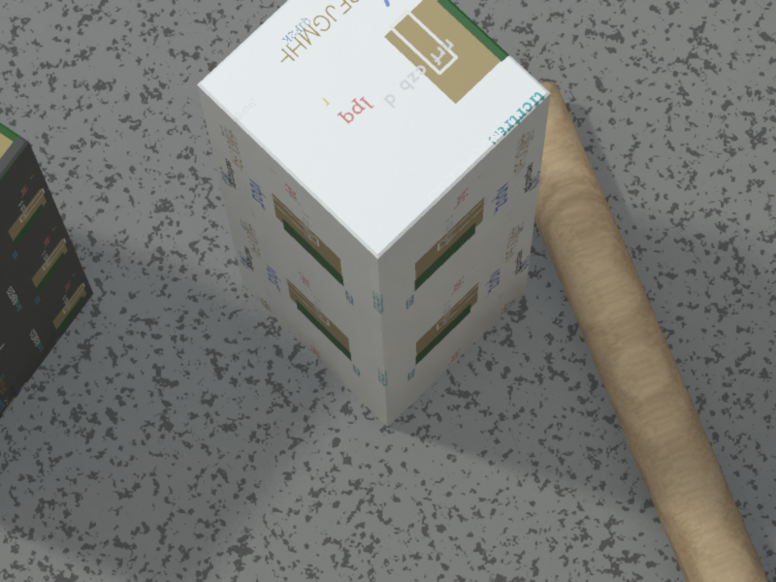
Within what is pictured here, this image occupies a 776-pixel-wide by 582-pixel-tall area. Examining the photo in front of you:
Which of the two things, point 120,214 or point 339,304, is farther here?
point 120,214

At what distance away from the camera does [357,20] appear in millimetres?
770

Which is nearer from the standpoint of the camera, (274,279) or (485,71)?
(485,71)

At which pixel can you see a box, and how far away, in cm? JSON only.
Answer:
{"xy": [378, 183], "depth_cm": 75.7}

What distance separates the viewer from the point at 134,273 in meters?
0.964

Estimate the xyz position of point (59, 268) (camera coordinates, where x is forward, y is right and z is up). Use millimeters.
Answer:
(907, -105, 7)

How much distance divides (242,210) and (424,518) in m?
0.143

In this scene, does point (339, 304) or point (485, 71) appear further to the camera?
point (339, 304)

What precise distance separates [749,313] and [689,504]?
7.9 centimetres

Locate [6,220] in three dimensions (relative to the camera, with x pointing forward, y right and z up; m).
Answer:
(0.829, -0.111, 0.021)

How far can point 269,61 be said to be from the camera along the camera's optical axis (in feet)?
2.516

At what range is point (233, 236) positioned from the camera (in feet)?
2.960

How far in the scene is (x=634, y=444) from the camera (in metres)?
0.927

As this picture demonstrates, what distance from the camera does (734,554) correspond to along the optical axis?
91.1cm

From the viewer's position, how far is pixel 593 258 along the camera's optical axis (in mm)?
937

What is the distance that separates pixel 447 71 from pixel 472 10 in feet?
0.742

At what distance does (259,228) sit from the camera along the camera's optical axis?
0.856 metres
